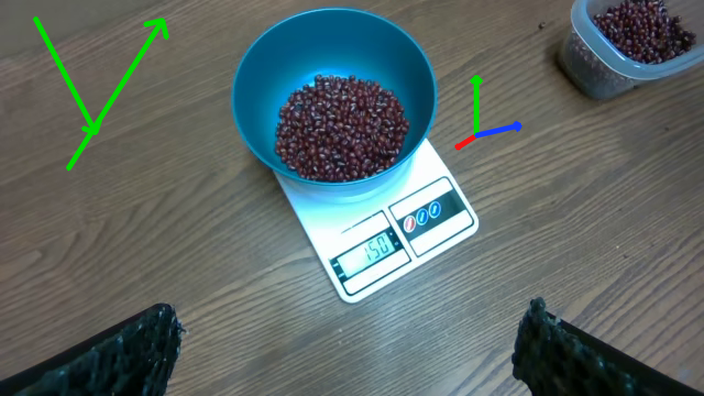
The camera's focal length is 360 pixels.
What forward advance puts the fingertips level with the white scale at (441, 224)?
22.8 centimetres
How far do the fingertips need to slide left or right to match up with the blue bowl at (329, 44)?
left by 2.4 centimetres
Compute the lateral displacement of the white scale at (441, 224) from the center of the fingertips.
right by 8.5 centimetres
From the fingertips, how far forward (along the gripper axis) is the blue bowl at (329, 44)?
30.3 centimetres
